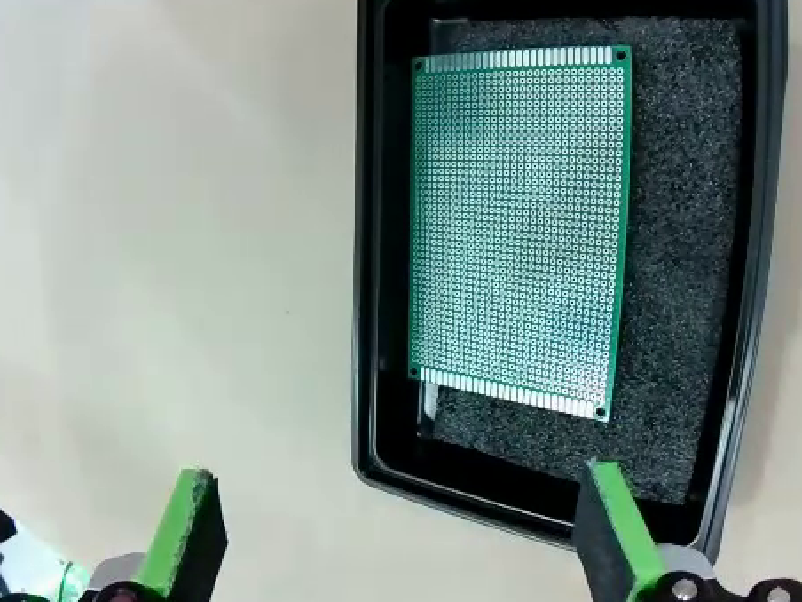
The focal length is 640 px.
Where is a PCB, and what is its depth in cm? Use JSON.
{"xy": [520, 226], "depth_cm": 20.9}
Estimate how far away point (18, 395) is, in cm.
48.2
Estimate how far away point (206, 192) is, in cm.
30.2
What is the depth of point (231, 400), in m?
0.319
